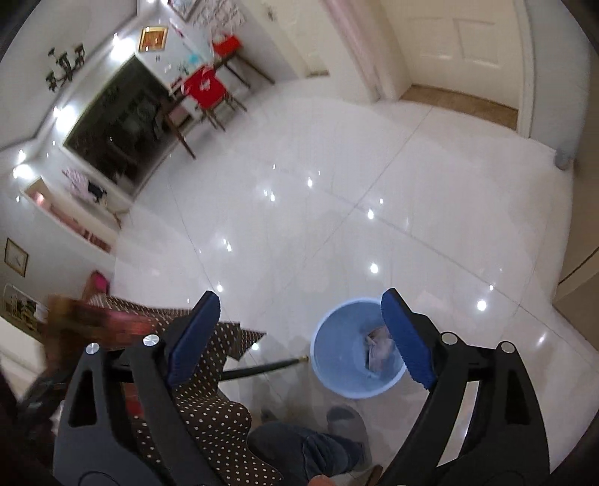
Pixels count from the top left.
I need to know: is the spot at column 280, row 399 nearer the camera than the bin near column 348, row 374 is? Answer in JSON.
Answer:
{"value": false}
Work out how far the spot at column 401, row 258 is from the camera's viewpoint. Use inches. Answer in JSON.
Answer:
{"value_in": 31.6}
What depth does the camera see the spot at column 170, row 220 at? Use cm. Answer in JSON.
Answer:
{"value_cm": 205.7}
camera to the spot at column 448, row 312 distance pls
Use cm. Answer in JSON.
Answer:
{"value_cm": 61.7}
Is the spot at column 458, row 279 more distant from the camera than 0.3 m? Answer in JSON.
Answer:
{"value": true}
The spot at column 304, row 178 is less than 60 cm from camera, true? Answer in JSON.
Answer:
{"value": false}
